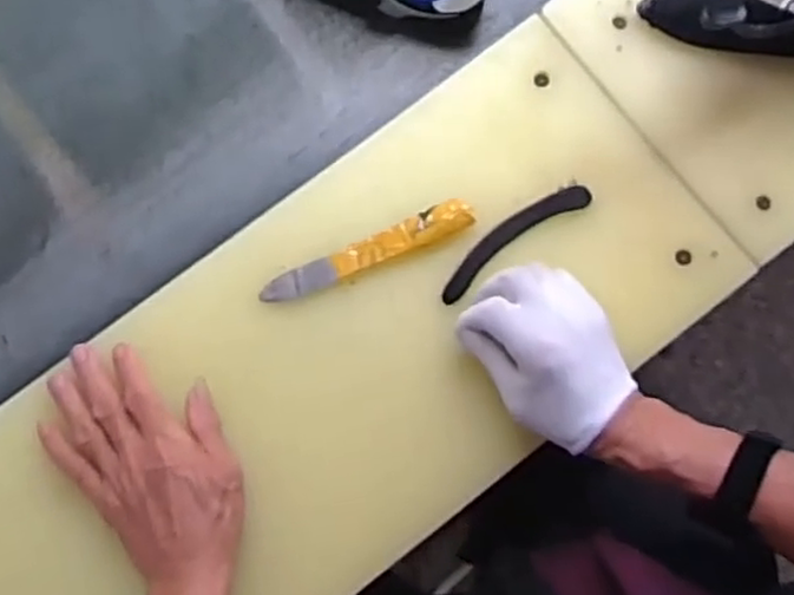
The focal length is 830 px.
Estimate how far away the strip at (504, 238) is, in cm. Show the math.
Edges: (442, 293), (587, 187)
Real size across the view ≈ 13.8 cm
Size in pixels = √((587 − 442)² + (293 − 187)²) = 180 px
Distance from the camera = focal length × real size ÷ size in pixels = 830 × 13.8 ÷ 180 = 63.6 cm
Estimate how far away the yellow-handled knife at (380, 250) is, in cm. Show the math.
Edges: (260, 300), (470, 206)
Real size across the view ≈ 17.4 cm
Size in pixels = √((470 − 260)² + (300 − 206)²) = 230 px
Distance from the camera = focal length × real size ÷ size in pixels = 830 × 17.4 ÷ 230 = 62.8 cm
